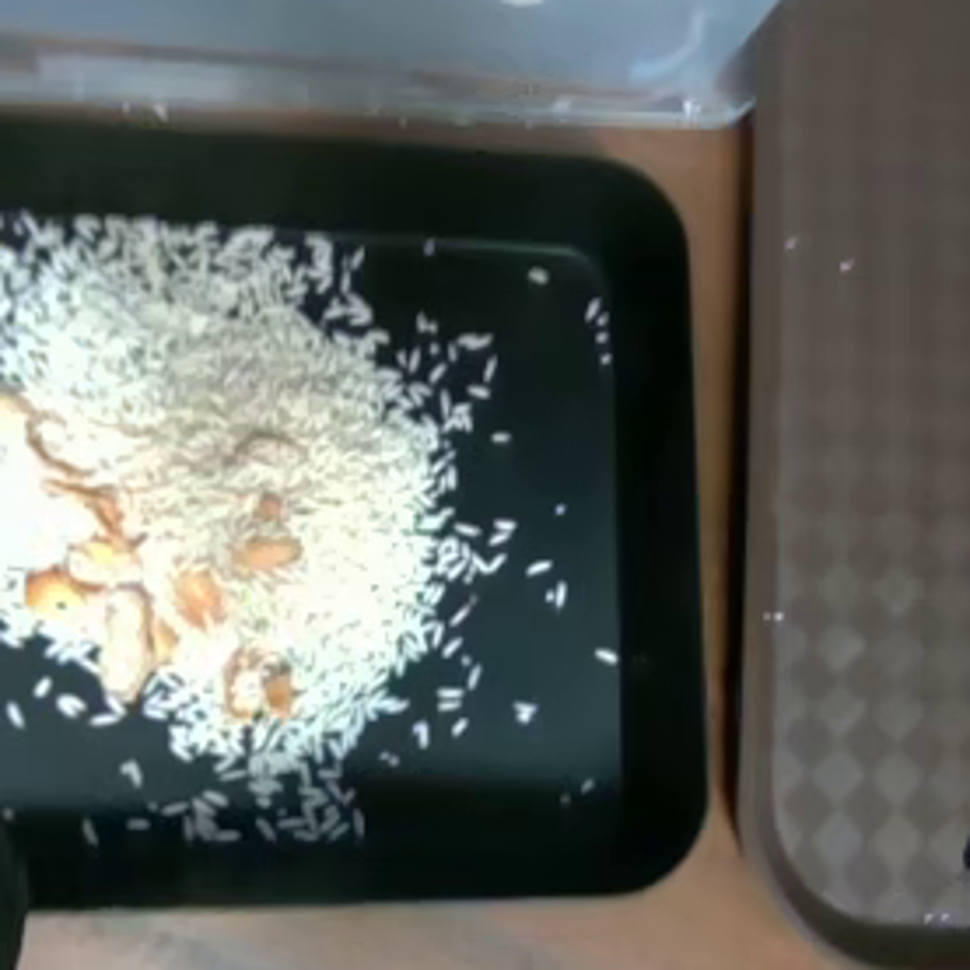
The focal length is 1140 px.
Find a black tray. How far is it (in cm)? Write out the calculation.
Location: (551, 807)
Opposite edges: (75, 124), (75, 905)
Apparent size = 905 - 124 = 781 px
Real size ≈ 19.7 cm
Depth = focal length · real size / apparent size = 1140 · 19.7 / 781 = 28.8 cm
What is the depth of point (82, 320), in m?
0.31
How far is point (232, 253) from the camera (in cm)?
31.8
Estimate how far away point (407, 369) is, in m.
0.32
